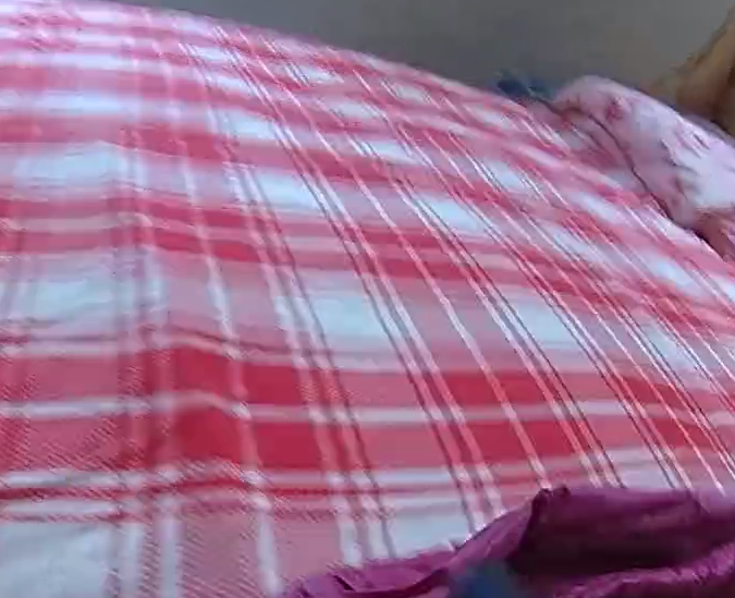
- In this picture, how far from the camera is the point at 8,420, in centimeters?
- 24.3 centimeters
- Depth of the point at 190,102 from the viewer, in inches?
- 25.5 inches
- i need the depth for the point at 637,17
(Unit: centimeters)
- 194.9 centimeters
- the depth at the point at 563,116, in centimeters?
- 126.3 centimeters
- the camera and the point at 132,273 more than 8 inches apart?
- yes
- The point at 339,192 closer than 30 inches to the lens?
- yes
